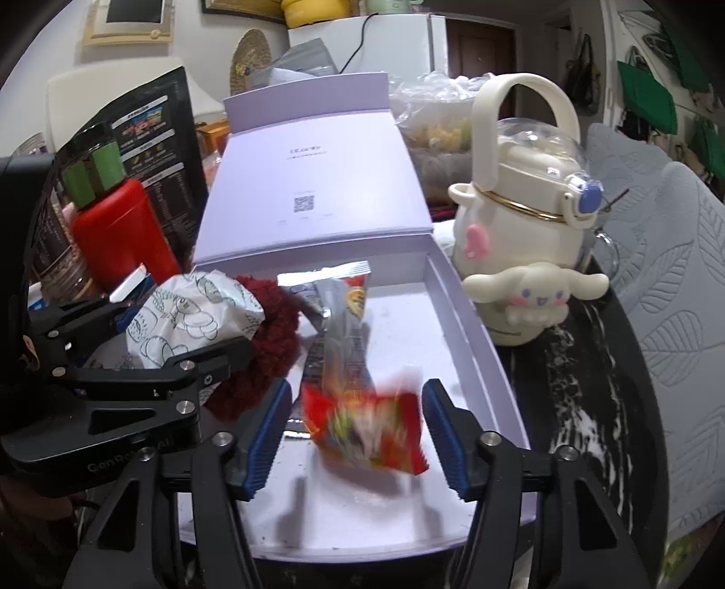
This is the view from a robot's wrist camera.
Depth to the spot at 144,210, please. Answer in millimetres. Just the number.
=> 219
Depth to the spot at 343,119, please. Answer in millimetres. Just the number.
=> 296
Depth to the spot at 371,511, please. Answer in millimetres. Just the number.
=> 131
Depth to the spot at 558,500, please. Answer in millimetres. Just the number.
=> 46
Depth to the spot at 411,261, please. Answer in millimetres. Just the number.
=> 247
